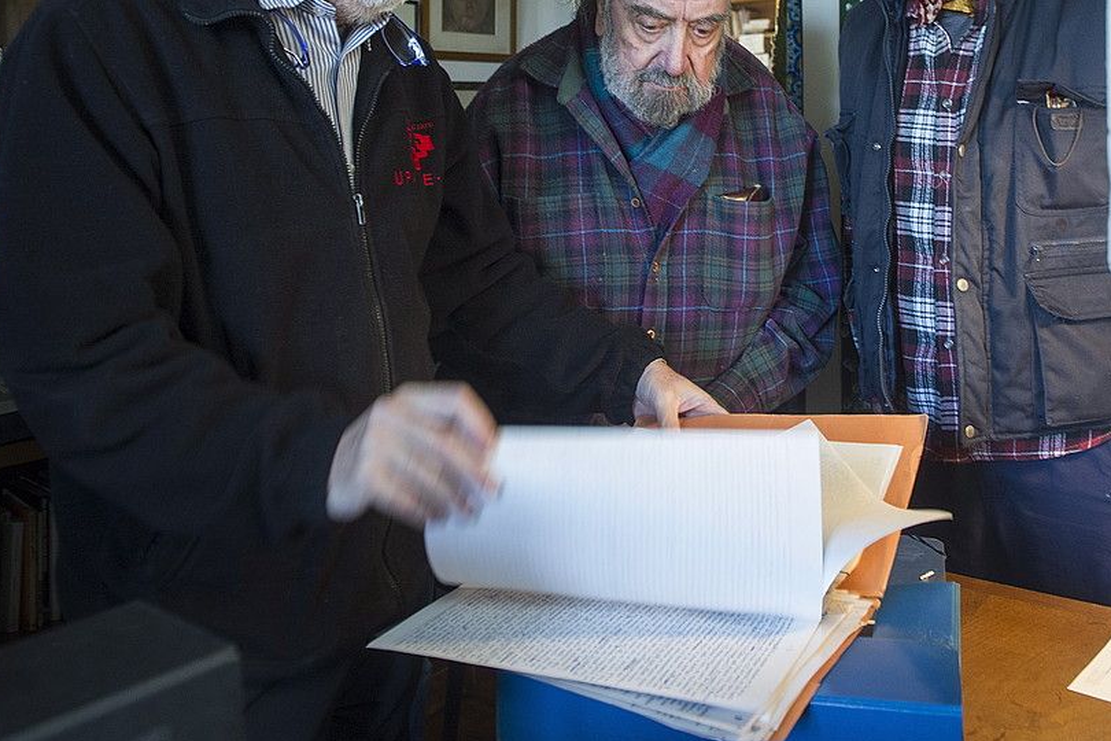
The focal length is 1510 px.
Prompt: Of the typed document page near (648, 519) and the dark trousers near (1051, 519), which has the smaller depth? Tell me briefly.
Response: I'd say the typed document page.

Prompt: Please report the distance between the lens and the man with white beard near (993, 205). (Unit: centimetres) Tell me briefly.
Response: 156 centimeters, roughly.

